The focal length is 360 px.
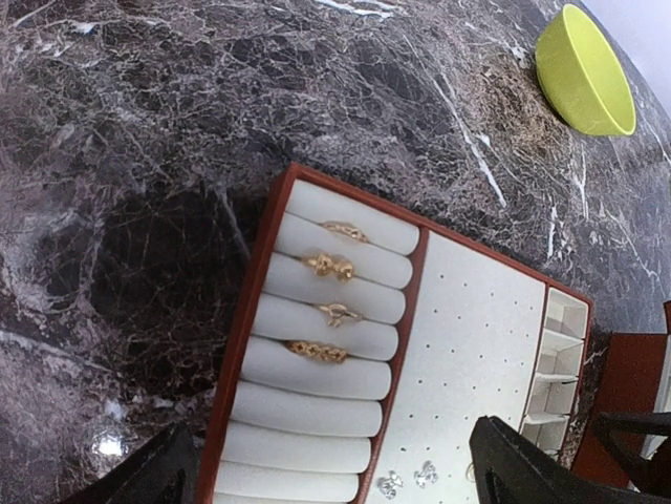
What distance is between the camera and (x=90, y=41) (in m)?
0.12

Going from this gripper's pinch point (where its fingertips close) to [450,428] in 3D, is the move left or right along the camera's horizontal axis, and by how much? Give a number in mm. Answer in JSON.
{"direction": "right", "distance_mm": 52}

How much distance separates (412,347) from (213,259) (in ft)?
0.27

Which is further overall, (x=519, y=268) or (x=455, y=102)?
(x=455, y=102)

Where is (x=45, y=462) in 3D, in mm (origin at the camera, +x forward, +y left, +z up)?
(95, 111, -83)

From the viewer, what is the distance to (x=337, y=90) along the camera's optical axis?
15.8 cm

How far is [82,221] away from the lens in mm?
113

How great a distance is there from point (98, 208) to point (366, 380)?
0.12 m

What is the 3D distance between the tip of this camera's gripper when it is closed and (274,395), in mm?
29

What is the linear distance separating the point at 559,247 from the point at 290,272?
20.0cm

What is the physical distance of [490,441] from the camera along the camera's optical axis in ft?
0.27

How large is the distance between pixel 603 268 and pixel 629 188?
0.13 metres

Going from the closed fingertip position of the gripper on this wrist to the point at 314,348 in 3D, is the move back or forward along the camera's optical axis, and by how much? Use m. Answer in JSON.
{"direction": "forward", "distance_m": 0.027}

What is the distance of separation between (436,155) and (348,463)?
0.493ft

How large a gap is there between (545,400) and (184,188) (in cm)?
24.1

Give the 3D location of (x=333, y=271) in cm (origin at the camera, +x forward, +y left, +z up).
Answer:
(12.5, -0.3, -0.6)

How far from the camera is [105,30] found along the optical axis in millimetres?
118

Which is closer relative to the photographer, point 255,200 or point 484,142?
point 255,200

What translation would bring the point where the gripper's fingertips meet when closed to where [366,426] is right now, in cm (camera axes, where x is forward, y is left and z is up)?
(3.1, -1.2, -1.1)

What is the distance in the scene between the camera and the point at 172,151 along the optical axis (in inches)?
5.04

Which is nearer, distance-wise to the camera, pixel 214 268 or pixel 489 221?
pixel 214 268

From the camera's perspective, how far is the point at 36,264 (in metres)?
0.10

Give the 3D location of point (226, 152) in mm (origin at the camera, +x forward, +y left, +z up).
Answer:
(137, 40, 40)

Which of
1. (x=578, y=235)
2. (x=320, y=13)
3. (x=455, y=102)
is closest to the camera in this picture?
(x=320, y=13)

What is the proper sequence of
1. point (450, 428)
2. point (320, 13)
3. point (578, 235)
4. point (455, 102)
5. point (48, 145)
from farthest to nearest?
point (578, 235) → point (455, 102) → point (320, 13) → point (450, 428) → point (48, 145)

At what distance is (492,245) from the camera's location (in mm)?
187

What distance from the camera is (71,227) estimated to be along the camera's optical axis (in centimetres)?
11.1
